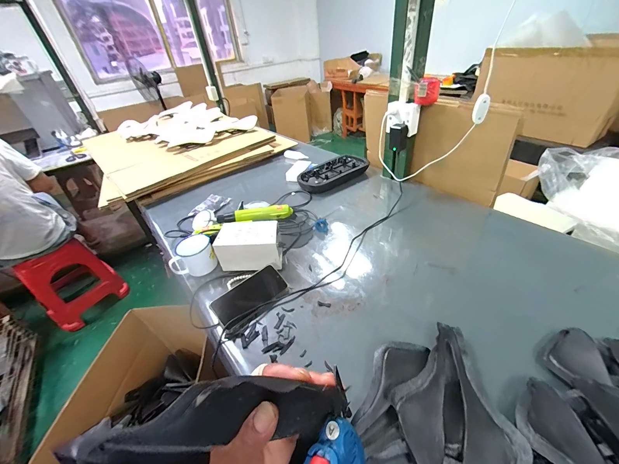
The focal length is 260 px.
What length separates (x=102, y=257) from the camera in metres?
2.066

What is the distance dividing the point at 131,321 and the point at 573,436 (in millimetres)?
1171

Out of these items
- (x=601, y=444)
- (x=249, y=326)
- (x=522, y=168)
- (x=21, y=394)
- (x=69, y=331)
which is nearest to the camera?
(x=601, y=444)

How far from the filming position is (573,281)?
57.3cm

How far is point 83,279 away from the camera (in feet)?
6.310

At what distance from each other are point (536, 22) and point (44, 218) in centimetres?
326.7

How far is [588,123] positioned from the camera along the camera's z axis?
67.01 inches

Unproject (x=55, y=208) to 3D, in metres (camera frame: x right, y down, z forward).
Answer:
(-1.426, -0.132, 1.476)

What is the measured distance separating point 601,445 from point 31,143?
2.831 m

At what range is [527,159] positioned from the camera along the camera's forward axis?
2064mm

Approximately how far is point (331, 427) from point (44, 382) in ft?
6.058

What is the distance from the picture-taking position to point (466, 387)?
40.4 centimetres

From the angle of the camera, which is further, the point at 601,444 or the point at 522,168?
the point at 522,168

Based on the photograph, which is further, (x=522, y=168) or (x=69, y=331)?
(x=522, y=168)

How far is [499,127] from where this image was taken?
26.44 inches

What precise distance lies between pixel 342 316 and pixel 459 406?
239 millimetres

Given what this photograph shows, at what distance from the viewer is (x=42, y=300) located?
1.532 metres

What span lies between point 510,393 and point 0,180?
1939 millimetres

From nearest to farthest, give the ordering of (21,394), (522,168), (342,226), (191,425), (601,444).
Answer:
(191,425)
(601,444)
(342,226)
(21,394)
(522,168)

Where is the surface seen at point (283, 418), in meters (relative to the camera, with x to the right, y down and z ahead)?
(-0.019, 0.135, 0.189)

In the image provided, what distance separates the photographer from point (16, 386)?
1.214 meters

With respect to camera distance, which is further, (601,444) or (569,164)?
(569,164)

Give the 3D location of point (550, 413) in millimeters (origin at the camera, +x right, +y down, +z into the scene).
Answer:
(344, 260, 375)
